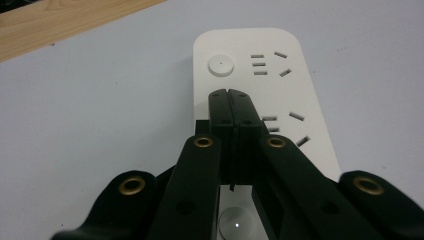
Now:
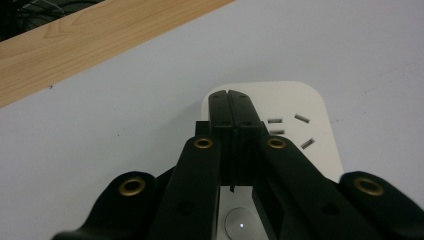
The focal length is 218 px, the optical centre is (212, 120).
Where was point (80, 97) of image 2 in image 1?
[80, 53]
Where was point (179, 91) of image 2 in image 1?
[173, 48]
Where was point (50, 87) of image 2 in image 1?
[52, 45]
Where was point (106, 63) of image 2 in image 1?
[105, 26]
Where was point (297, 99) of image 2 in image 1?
[277, 41]
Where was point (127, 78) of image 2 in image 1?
[125, 38]
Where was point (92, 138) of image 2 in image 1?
[91, 85]
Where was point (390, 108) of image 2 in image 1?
[360, 63]
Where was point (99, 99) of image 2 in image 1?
[98, 55]
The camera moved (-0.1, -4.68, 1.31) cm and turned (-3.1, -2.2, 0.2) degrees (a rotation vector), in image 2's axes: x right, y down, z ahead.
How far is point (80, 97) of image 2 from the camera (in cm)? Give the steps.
In image 1: (80, 53)
Lens distortion: small
Without the rotation = (80, 53) rotated by (3.1, 2.2, -0.2) degrees = (89, 42)
Shift in y = 42 - 97 = -55 px
Pixels from centre = 42 - 120 = -78 px
Depth = (focal length * move down - pixels from centre * move ahead) / shift = (218 * (-4.68) - (-78) * 1.31) / (-55) = (-1020.24 - (-102.18)) / (-55) = -918.06 / (-55) = 16.7 cm
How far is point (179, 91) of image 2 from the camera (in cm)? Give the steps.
In image 1: (173, 48)
Lens distortion: small
Without the rotation = (173, 48) rotated by (3.1, 2.2, -0.2) degrees = (181, 35)
Shift in y = 35 - 91 = -56 px
Pixels from centre = 35 - 120 = -85 px
Depth = (focal length * move down - pixels from centre * move ahead) / shift = (218 * (-4.68) - (-85) * 1.31) / (-56) = (-1020.24 - (-111.35)) / (-56) = -908.89 / (-56) = 16.2 cm
